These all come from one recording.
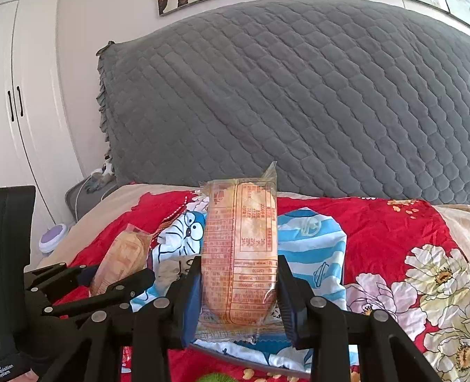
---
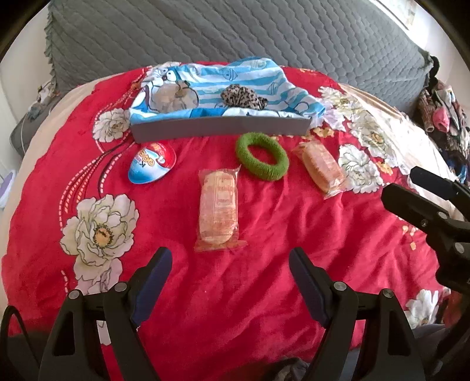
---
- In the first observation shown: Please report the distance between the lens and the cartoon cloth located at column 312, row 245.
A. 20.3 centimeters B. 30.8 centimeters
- B. 30.8 centimeters
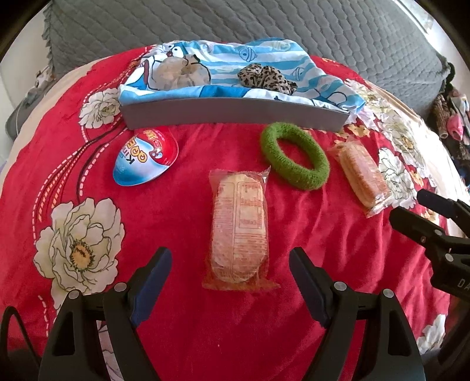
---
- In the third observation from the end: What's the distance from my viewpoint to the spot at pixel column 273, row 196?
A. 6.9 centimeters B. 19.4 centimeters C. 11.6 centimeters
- C. 11.6 centimeters
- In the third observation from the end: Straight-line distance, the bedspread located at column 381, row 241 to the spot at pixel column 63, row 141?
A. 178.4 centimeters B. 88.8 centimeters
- A. 178.4 centimeters
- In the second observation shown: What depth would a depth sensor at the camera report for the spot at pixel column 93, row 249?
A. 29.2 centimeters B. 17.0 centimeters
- B. 17.0 centimeters
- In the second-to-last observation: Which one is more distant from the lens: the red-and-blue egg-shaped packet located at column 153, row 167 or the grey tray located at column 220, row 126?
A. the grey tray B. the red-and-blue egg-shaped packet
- A. the grey tray
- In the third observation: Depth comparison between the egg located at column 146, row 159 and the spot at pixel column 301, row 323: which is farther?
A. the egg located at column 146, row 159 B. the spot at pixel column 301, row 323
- A. the egg located at column 146, row 159
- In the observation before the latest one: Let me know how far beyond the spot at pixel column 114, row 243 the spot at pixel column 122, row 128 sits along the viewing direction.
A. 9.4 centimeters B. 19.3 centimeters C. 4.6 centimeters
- A. 9.4 centimeters
